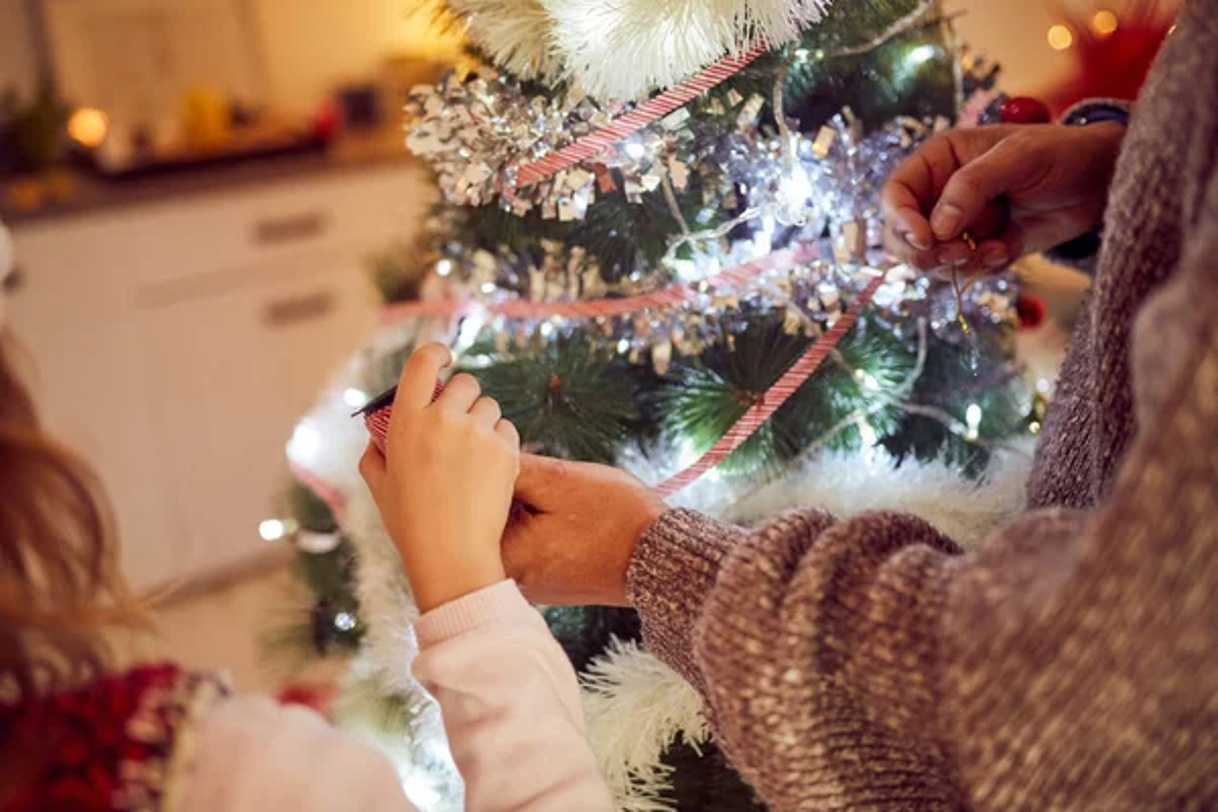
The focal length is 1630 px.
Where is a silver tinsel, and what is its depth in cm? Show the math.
Location: (530, 132)
Edges: (411, 128), (689, 169)
Span in pixels = √((689 - 411)² + (169 - 128)²) = 281 px
Actual span ≈ 17.3 cm
Depth = focal length × actual span / span in pixels = 1630 × 17.3 / 281 = 100.4 cm
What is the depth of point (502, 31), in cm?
98.3
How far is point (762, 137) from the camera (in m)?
1.027
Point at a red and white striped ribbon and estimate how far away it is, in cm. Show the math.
Location: (703, 461)
Edges: (305, 486), (869, 303)
Span in pixels = √((869 - 305)² + (486 - 303)²) = 593 px
Actual span ≈ 37.5 cm
Depth = focal length × actual span / span in pixels = 1630 × 37.5 / 593 = 103.1 cm
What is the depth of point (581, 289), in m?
1.095
